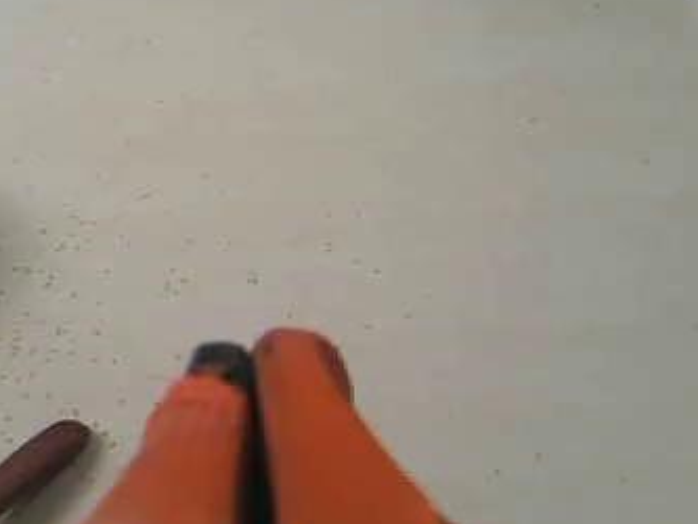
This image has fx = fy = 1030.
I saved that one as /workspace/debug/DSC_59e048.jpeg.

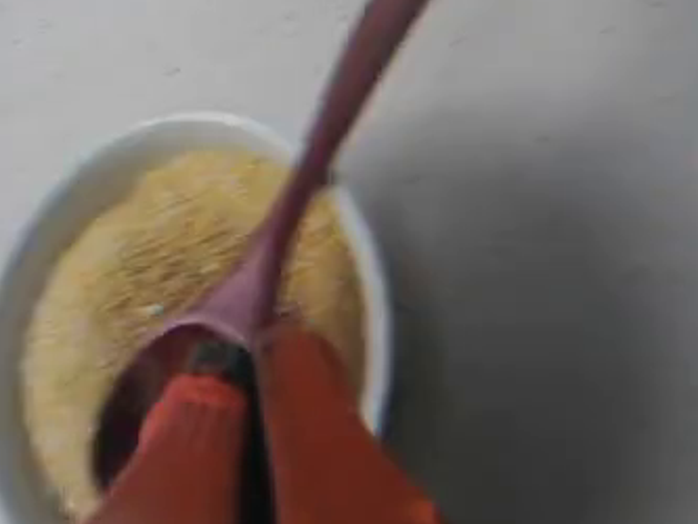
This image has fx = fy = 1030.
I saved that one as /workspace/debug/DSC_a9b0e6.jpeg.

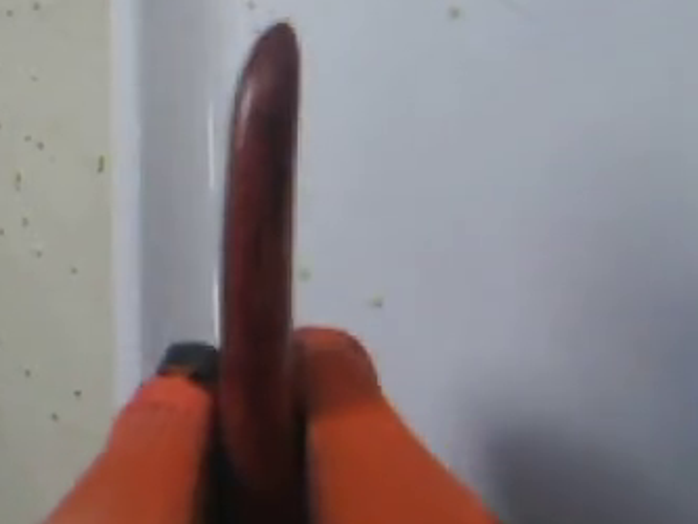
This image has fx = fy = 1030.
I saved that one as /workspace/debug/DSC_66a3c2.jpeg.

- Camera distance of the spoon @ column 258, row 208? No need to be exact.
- 3 inches
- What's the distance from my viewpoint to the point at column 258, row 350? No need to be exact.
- 3 inches
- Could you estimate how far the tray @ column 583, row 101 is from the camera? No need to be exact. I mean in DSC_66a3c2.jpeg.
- 6 inches
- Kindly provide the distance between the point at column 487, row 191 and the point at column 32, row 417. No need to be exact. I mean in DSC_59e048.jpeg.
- 9 inches
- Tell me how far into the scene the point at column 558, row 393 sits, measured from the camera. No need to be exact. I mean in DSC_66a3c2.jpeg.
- 6 inches
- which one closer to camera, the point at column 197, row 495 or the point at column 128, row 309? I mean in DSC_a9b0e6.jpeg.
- The point at column 197, row 495
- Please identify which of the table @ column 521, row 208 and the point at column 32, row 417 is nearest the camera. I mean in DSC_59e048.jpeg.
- The point at column 32, row 417
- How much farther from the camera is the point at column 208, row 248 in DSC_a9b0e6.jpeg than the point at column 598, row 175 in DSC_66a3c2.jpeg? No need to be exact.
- 5 inches
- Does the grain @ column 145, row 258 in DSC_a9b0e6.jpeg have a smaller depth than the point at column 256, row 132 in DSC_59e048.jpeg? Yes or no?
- Yes
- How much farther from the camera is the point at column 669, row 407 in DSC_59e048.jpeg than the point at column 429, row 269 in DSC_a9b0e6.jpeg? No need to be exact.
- 4 inches
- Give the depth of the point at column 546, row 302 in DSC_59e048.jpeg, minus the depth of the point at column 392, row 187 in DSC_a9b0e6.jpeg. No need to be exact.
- 5 inches
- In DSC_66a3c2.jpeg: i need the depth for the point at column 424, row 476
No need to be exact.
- 4 inches
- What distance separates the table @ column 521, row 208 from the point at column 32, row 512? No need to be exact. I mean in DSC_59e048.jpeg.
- 10 inches
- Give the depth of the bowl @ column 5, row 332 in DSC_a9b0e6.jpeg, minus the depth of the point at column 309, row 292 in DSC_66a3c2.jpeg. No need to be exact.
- 4 inches
